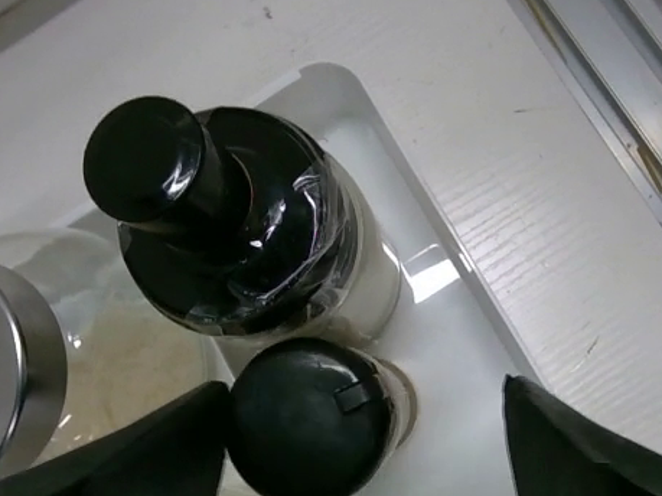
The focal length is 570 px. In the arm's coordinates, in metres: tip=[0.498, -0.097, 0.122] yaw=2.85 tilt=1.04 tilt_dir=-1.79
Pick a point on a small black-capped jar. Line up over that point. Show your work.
Small black-capped jar: at (309, 421)
Spot straight below the gripper: (366, 390)
Gap right in the picture: about -0.010 m
Gap up in the picture: about -0.007 m
Picture right, in the arm's axes = (cos(yaw), sin(yaw)) = (cos(2.85), sin(2.85)) = (-0.958, 0.287)
Picture up, in the arm's axes = (-sin(yaw), cos(yaw)) = (-0.287, -0.958)
Move = gap right * picture right + gap up * picture up = -0.010 * (-0.958, 0.287) + (-0.007) * (-0.287, -0.958) = (0.012, 0.004) m
Target = tip + move = (0.498, -0.097) + (0.012, 0.004) = (0.510, -0.093) m
Distance to move = sqrt(0.012^2 + 0.004^2) = 0.013 m
Lined up already (within 0.02 m)? 0.013 < 0.02, so yes
